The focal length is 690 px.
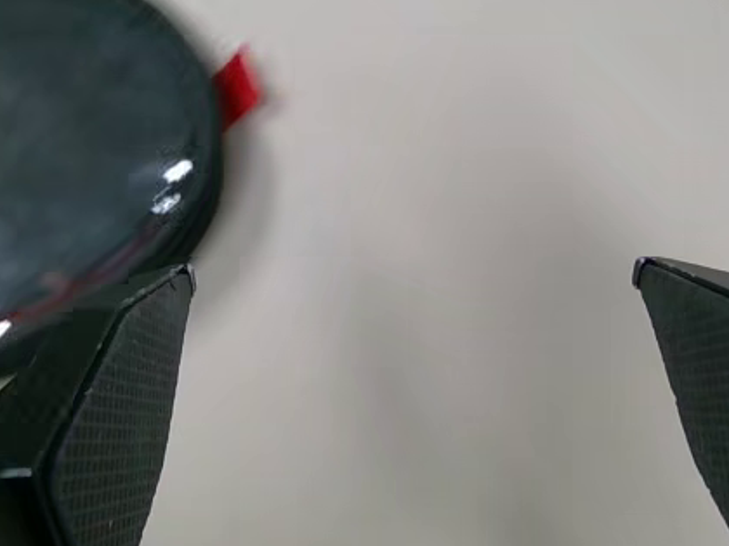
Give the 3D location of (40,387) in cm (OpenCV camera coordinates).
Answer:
(-3.2, 1.1, 6.6)

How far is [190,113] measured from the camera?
22.0 centimetres

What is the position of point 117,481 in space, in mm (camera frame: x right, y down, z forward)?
(-26, 22, 73)

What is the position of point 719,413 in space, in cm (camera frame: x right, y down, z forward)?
(4.3, 1.7, 8.5)

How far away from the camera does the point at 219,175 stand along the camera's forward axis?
0.217 meters

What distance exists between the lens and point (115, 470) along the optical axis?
0.072m

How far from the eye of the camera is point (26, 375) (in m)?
0.068

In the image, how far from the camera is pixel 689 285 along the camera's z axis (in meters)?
0.091

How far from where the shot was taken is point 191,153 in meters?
0.211

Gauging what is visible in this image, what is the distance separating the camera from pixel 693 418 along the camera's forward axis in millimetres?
92

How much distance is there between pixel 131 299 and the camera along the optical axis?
0.082 m

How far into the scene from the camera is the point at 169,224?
198 millimetres

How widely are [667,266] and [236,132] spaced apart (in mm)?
173
